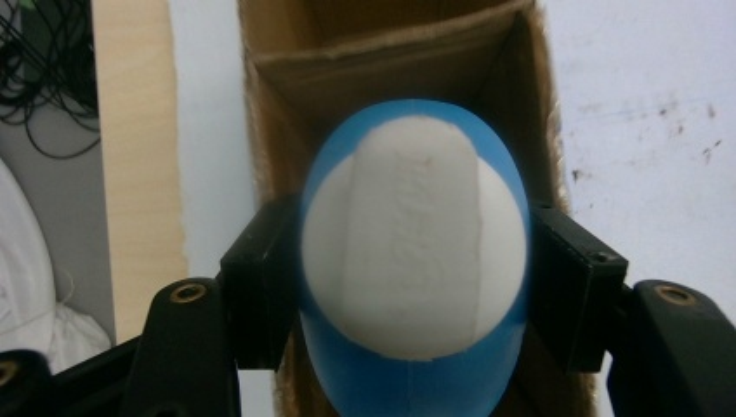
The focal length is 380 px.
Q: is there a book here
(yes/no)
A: no
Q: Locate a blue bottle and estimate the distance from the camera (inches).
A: [415, 261], 3 inches
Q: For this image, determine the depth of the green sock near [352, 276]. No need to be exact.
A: I'd need a view that shows the green sock, and this one doesn't.
